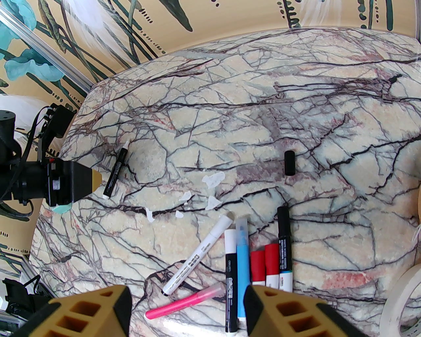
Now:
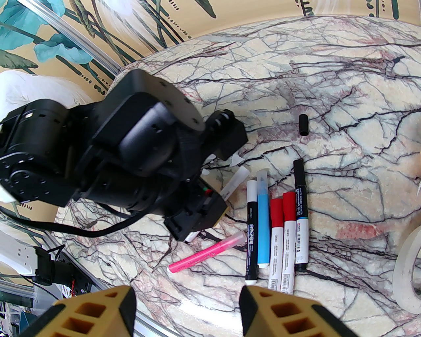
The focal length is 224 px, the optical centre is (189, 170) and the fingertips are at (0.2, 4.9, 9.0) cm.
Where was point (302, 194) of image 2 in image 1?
[286, 246]
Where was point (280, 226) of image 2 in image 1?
[262, 280]
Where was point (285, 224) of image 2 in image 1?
[267, 279]
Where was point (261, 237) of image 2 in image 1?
[241, 290]
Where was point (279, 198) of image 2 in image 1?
[260, 250]
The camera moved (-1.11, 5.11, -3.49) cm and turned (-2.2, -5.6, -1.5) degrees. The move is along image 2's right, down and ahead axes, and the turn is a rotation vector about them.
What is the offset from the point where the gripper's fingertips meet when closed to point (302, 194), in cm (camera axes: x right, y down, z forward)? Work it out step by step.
Same point in image 1: (286, 246)
Lens distortion: too large to triangulate
Estimated depth ≈ 25.1 cm
Right of the camera ≈ 14.1 cm
Down from the camera ≈ 2.9 cm
From the fingertips = (right, down, depth) - fingertips = (14.1, 2.9, 25.1) - (0.2, 4.9, 9.0) = (13.9, -2.0, 16.1) cm
Between the fingers? no
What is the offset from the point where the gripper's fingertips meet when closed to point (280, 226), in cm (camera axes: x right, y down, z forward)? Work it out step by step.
Same point in image 1: (262, 280)
Lens distortion: too large to triangulate
Estimated depth ≈ 25.3 cm
Right of the camera ≈ 11.3 cm
Down from the camera ≈ 7.0 cm
From the fingertips = (right, down, depth) - fingertips = (11.3, 7.0, 25.3) - (0.2, 4.9, 9.0) = (11.1, 2.1, 16.3) cm
Between the fingers? no
